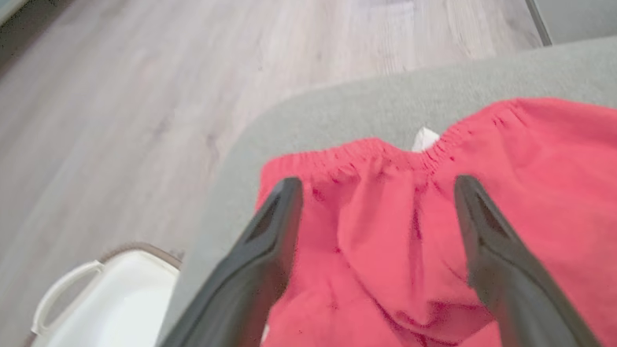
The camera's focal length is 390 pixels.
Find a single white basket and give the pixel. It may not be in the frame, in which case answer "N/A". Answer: (100, 329)
